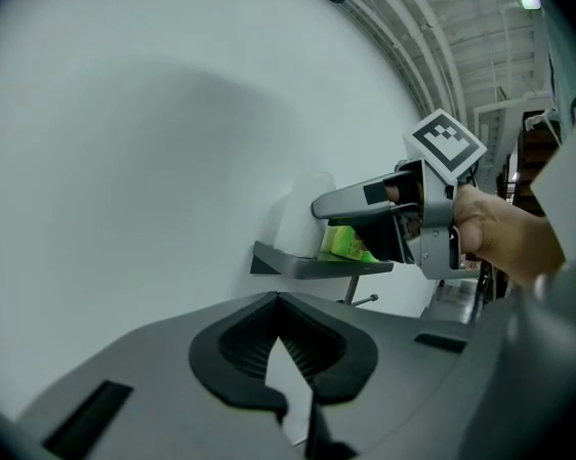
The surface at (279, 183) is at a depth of 234 mm.
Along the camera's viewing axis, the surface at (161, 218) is 149 mm out.
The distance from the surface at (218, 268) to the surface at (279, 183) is 154 mm.
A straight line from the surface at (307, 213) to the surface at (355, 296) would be 336 mm long.
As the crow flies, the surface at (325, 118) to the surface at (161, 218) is 354 mm.
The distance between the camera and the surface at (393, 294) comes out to 563 mm.
